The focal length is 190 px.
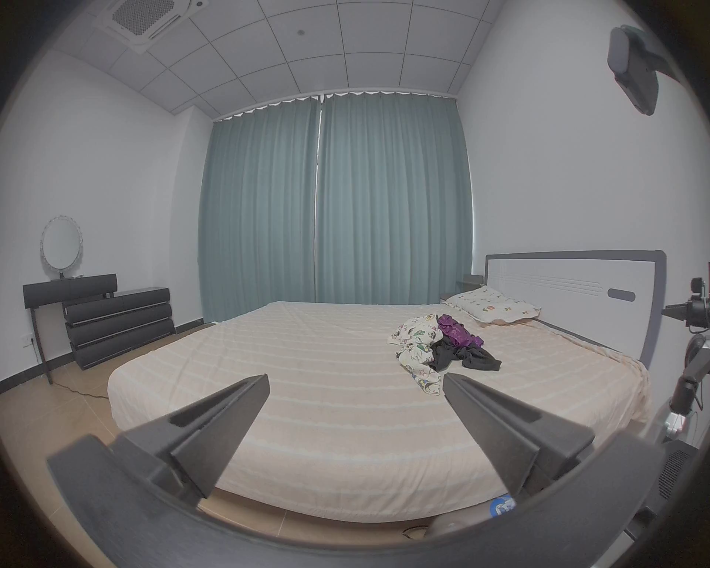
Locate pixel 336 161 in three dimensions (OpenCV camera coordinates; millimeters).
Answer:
(-189, -1326, 1868)

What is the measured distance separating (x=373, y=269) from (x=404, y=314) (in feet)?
2.398

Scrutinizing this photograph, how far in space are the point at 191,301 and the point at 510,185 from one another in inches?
141.26

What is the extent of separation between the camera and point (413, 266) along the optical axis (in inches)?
76.75

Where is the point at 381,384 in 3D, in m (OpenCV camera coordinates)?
(0.081, 0.303, 0.533)

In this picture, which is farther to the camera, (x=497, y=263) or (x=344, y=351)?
(x=497, y=263)

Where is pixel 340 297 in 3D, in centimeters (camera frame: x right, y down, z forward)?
(-14.6, 14.9, 203.2)

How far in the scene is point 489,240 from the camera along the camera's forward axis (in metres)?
1.540

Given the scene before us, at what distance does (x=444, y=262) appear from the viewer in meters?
1.937

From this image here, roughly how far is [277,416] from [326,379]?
0.197 m

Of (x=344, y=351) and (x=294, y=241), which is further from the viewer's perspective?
(x=294, y=241)

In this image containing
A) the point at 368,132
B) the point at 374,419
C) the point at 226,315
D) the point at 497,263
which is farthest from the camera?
the point at 226,315

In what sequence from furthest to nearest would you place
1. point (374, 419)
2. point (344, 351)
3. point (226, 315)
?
point (226, 315), point (344, 351), point (374, 419)

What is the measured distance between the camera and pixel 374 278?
1984mm

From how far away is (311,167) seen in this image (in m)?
1.893

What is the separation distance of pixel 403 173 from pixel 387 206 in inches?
16.44

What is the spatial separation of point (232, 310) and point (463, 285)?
8.998 ft

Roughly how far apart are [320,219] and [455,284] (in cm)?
162.0

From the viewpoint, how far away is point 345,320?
3.980ft

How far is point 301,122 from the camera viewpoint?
183.2 centimetres

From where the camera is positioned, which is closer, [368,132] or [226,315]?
[368,132]

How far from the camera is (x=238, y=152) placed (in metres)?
1.923

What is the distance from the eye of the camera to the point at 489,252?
1.554m
